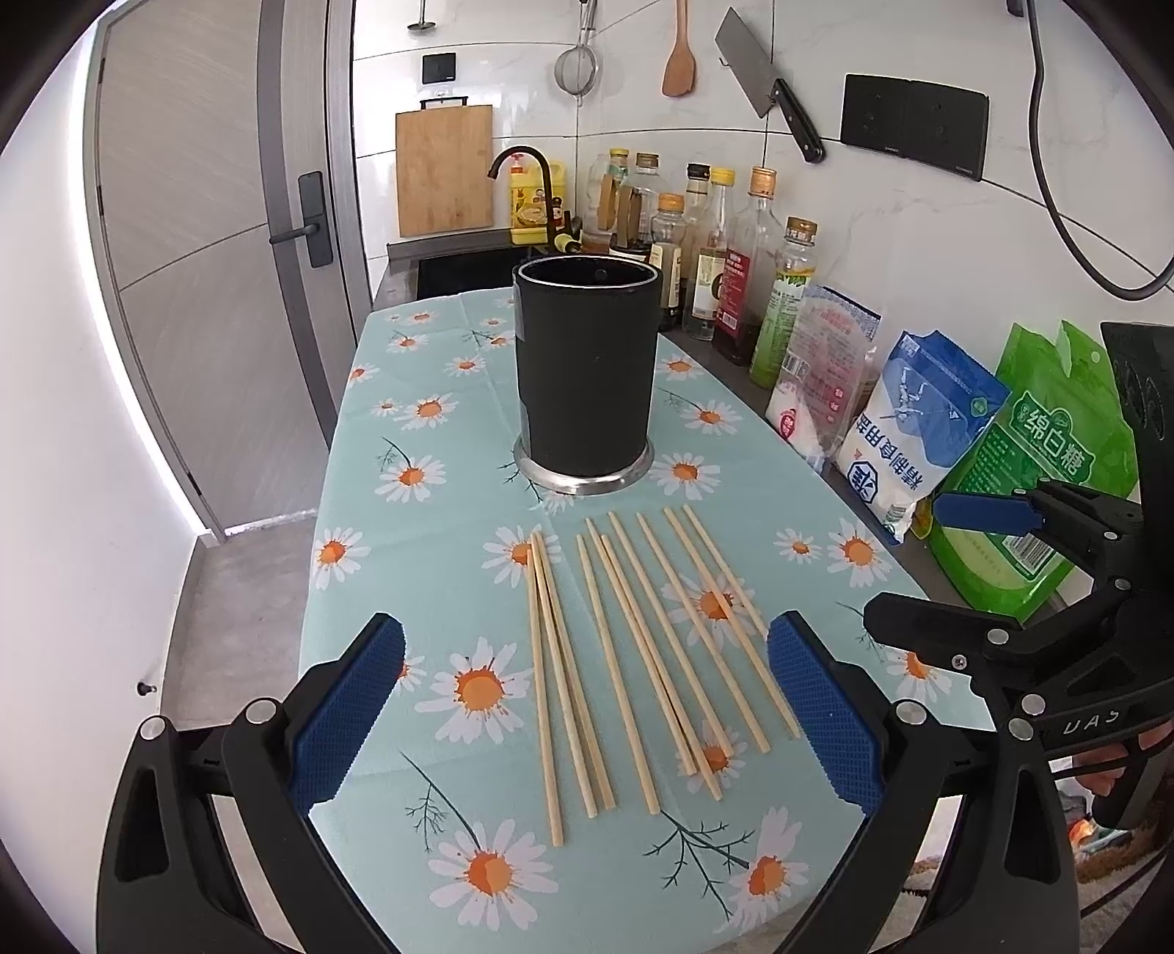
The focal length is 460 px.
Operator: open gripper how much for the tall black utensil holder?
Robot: about 101 mm
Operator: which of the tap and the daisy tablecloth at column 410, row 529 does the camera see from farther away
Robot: the tap
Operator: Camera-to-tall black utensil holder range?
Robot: about 301 mm
